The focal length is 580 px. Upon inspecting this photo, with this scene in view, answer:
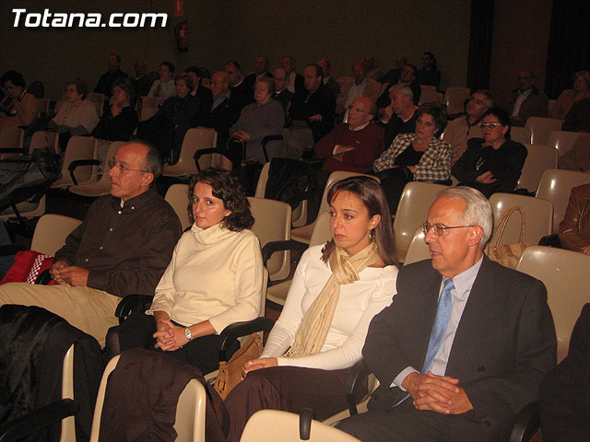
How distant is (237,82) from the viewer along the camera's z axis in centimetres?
838

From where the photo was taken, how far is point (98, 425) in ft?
5.71

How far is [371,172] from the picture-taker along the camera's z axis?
188 inches

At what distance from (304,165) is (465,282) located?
264 cm

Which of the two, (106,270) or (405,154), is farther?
(405,154)

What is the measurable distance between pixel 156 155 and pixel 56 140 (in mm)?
3267

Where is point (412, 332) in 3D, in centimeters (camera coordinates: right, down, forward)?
(42, 40, 205)

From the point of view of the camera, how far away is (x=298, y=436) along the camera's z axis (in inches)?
53.6

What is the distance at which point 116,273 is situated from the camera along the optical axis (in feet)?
9.19

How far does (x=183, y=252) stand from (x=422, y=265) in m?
1.14

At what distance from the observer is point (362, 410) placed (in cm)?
213

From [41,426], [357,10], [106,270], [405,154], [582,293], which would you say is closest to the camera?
[41,426]

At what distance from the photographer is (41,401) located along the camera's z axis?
188cm

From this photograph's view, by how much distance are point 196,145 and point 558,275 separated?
4.59m

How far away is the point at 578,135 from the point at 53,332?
16.4 ft

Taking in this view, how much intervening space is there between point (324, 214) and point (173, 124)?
15.2 feet

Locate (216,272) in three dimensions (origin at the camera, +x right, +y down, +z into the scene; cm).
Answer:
(-35, 23, 255)

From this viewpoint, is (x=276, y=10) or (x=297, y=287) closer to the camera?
(x=297, y=287)

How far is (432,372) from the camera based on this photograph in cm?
201

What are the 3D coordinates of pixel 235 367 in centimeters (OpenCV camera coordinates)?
(-23, 57, 225)

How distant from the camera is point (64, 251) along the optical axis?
3078mm

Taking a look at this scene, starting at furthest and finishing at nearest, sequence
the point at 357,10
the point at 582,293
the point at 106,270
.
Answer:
the point at 357,10 → the point at 106,270 → the point at 582,293

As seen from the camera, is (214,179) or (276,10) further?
(276,10)
